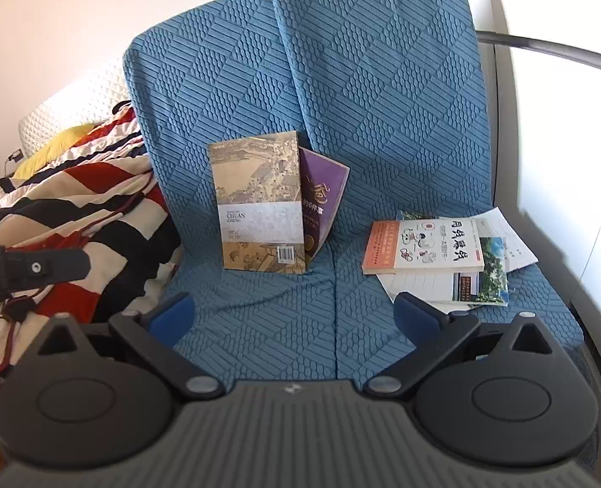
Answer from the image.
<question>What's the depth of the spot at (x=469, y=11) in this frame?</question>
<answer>It's 38.7 centimeters away.</answer>
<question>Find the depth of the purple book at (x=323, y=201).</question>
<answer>It's 56.2 centimeters away.</answer>
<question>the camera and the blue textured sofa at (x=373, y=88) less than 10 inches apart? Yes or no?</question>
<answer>no</answer>
